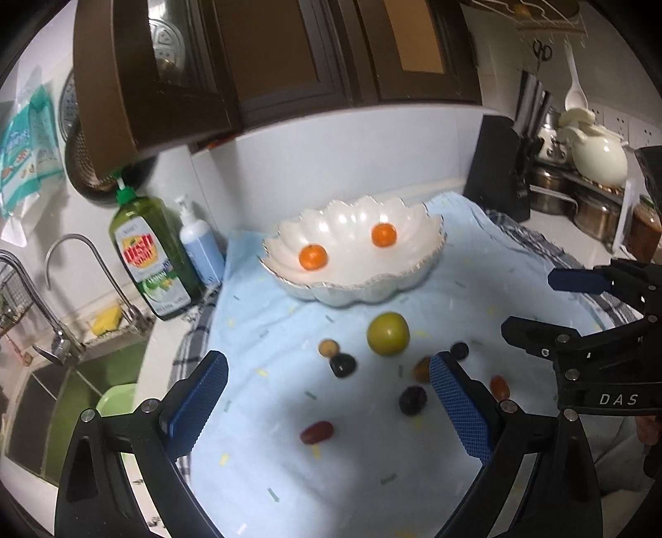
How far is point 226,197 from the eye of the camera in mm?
441

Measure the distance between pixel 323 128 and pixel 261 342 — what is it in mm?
390

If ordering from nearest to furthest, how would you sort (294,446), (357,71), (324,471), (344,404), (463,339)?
(324,471) → (294,446) → (344,404) → (463,339) → (357,71)

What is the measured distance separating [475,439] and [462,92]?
784 mm

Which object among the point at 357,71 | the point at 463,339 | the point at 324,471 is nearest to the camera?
the point at 324,471

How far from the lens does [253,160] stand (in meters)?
0.419

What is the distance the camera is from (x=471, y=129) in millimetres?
488

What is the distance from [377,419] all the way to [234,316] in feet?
0.854

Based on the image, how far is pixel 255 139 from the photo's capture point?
39.7cm

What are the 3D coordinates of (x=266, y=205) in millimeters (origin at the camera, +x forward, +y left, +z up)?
(475, 120, 149)

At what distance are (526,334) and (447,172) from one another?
559 mm

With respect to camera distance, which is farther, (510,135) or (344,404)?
(510,135)

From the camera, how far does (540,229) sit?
15.92 inches

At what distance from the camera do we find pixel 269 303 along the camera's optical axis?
386mm

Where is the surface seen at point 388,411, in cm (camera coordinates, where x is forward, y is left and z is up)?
(21.5, -5.8, -12.4)

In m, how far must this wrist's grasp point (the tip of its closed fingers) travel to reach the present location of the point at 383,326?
0.135

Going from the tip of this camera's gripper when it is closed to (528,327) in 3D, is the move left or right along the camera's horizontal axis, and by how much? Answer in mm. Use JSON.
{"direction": "right", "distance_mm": 114}

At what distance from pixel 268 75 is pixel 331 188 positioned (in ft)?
1.100

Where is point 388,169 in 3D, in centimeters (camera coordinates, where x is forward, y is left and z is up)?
(50.2, -13.2, 24.2)

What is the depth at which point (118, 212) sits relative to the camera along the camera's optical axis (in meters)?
0.300

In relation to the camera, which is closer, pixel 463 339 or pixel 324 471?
pixel 324 471

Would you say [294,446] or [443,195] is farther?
[443,195]

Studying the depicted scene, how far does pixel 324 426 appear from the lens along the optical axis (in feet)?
0.681

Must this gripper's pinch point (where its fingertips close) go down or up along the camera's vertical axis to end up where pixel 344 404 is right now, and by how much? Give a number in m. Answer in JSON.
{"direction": "down", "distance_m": 0.088}

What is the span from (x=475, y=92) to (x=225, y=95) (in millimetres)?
661

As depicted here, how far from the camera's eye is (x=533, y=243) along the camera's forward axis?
0.369 meters

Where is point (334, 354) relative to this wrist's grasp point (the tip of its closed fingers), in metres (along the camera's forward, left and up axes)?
(0.144, -0.008, -0.047)
